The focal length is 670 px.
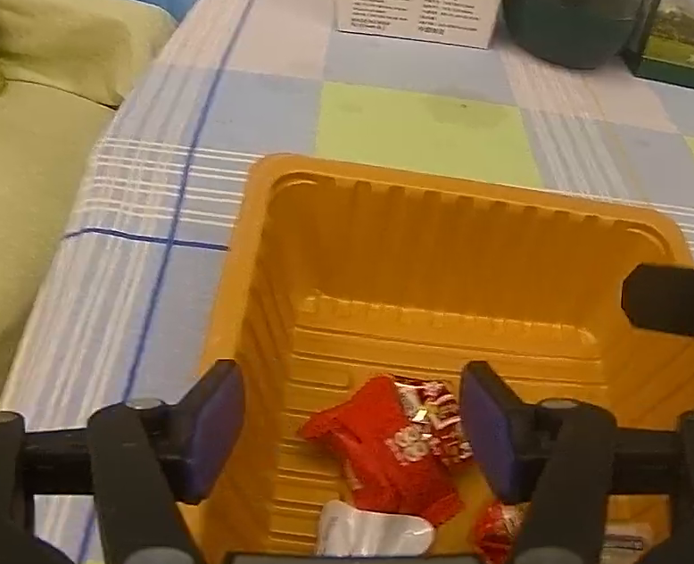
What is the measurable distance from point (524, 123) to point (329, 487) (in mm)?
313

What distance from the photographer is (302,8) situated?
1.804 ft

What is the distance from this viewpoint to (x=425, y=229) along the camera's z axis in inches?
12.24

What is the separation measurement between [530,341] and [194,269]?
0.175 meters

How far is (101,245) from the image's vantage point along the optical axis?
1.111ft

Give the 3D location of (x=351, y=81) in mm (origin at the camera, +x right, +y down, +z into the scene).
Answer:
(3, -147, 474)

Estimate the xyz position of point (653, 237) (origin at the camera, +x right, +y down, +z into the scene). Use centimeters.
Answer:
(15.3, -1.9, 30.7)

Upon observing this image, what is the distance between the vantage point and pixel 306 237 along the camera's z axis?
312 millimetres

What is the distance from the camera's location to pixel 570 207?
1.003 ft

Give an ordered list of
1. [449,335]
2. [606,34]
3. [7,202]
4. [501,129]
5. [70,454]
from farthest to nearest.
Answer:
[7,202] → [606,34] → [501,129] → [449,335] → [70,454]

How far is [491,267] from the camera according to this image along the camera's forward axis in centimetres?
32.1

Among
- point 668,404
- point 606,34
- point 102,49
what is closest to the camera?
point 668,404

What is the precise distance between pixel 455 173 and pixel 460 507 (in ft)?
0.741

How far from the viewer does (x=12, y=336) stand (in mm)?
727

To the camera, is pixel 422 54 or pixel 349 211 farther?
pixel 422 54

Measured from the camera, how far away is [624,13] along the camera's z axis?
50.1cm

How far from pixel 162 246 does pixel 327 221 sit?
3.75 inches

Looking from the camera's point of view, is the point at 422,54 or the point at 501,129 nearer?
the point at 501,129

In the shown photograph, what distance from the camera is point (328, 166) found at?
30.2 centimetres

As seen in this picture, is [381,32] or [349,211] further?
[381,32]

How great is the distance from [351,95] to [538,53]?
18.8 centimetres

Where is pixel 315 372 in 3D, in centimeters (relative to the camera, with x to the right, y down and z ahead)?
(-1.5, 4.2, 30.5)

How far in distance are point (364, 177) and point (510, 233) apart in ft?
0.246
